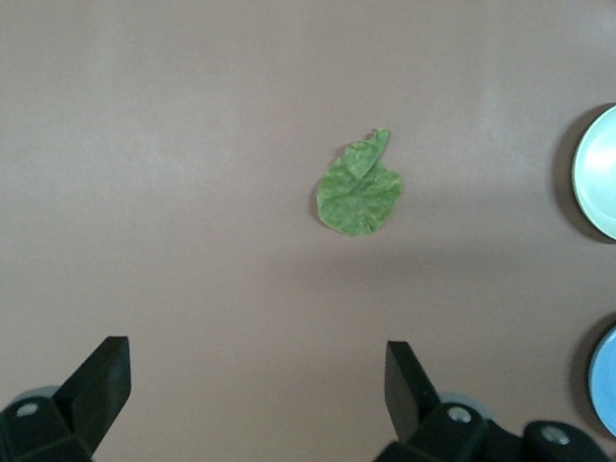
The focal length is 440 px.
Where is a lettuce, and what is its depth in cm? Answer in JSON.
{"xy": [358, 190], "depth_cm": 58.7}
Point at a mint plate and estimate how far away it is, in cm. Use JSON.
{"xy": [615, 172], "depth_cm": 60.4}
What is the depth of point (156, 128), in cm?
58.0
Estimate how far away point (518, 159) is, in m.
0.604
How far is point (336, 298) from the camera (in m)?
0.596
